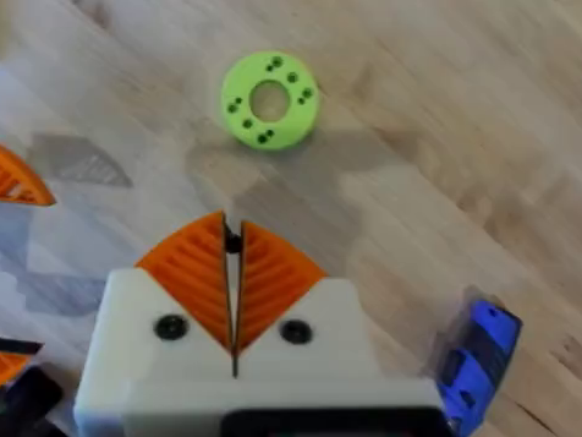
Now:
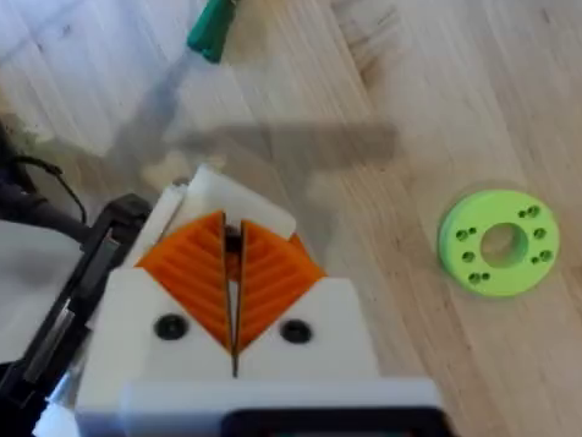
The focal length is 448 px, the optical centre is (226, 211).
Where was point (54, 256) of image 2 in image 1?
out of view
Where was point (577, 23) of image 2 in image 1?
out of view
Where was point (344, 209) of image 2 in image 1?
[139, 133]
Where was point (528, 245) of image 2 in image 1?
[289, 91]
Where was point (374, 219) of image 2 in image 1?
[167, 129]
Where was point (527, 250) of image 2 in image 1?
[291, 95]
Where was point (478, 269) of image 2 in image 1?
[261, 130]
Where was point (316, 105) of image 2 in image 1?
[75, 61]
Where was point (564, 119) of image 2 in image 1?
out of view
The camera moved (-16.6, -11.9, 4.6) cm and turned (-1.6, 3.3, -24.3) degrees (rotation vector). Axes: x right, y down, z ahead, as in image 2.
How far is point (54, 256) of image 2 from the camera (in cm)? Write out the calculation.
In image 1: out of view, so can't triangulate
Depth by eye ≈ 18.1 cm
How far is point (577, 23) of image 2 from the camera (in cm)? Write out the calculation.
In image 1: out of view, so can't triangulate
Depth by eye ≈ 34.8 cm
